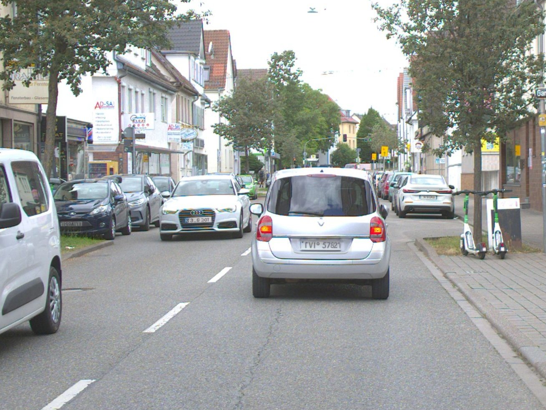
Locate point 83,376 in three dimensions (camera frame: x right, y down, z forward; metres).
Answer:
(-1.45, 1.31, 11.02)

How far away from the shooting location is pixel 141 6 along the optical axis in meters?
28.3

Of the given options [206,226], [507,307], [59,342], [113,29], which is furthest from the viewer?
[206,226]

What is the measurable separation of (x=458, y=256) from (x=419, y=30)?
5306mm

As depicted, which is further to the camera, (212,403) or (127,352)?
(127,352)

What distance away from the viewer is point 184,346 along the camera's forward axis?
12582 millimetres

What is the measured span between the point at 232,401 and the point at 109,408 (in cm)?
86

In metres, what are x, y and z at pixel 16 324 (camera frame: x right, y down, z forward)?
(-2.12, 0.98, 11.88)

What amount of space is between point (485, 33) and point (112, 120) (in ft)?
114

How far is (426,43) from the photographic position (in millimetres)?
27788

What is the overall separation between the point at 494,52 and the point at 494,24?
62cm

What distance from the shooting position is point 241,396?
987 cm

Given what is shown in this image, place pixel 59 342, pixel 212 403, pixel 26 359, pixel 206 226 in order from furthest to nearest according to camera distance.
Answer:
pixel 206 226 > pixel 59 342 > pixel 26 359 > pixel 212 403

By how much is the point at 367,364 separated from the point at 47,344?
3212mm

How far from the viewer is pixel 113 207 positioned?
3350 cm

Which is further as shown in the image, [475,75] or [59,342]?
[475,75]

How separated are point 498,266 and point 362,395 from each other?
14322mm

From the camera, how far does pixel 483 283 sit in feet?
64.7

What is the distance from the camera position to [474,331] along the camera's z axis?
1407 centimetres

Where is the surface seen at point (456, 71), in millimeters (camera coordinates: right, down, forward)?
(3614, -2608, 28031)

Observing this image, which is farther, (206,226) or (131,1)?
(206,226)

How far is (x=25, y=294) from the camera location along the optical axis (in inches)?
478

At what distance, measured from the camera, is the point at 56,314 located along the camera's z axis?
13.4 m
